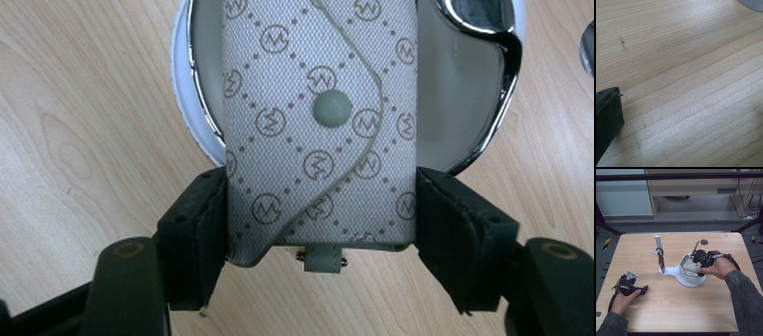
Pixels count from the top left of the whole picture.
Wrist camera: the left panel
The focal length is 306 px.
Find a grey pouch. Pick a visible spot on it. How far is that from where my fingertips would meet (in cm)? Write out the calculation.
Where the fingertips would meet: pixel (320, 185), depth ≈ 11.2 cm
Grey pouch: pixel (318, 118), depth ≈ 8.3 cm
Ahead = object depth - fingertip depth = 8.3 - 11.2 = -2.9 cm
Right of the fingertips ≈ -0.3 cm
Down from the fingertips ≈ -2.0 cm
Total distance = √(ahead² + right² + down²) = √((-2.9)² + (-0.3)² + (-2.0)²) = 3.5 cm
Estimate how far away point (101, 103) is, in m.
0.184
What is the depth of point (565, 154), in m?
0.248
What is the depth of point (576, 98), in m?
0.244
